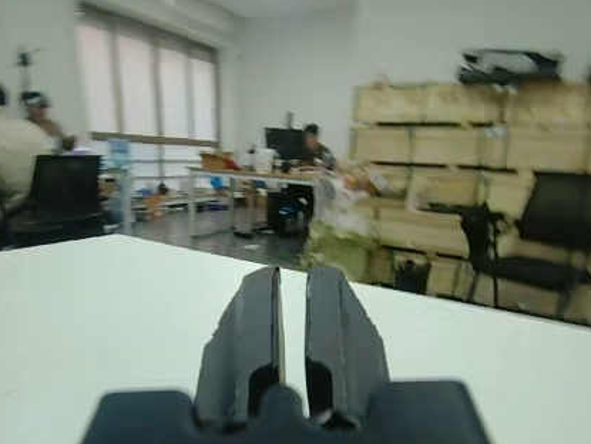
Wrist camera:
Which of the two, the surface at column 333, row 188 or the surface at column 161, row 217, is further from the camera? surface at column 161, row 217
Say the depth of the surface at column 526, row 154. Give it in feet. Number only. 8.1
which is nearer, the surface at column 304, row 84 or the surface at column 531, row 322 surface at column 531, row 322
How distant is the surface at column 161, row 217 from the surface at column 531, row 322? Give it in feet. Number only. 15.5
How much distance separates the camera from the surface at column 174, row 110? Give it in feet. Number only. 17.0
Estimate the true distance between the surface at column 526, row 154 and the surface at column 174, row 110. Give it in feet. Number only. 12.9
